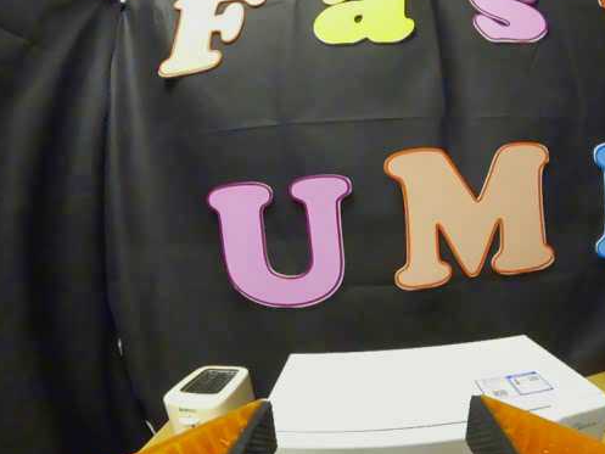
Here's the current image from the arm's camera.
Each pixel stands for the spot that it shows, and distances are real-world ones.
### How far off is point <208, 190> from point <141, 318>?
35.5 centimeters

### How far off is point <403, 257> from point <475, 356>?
30.3 centimeters

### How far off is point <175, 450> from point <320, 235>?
66.2 centimeters

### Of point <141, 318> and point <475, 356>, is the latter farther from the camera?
no

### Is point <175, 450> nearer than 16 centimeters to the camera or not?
yes

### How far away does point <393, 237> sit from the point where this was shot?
It's 73.7 centimeters away.

